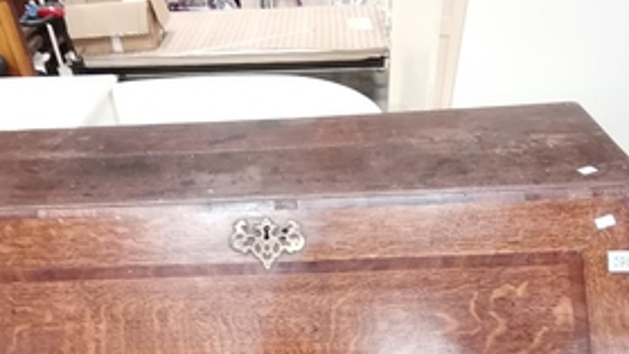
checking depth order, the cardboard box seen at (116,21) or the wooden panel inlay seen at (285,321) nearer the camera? The wooden panel inlay is nearer the lens.
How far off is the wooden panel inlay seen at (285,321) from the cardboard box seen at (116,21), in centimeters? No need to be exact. About 175 centimeters, straight-line.
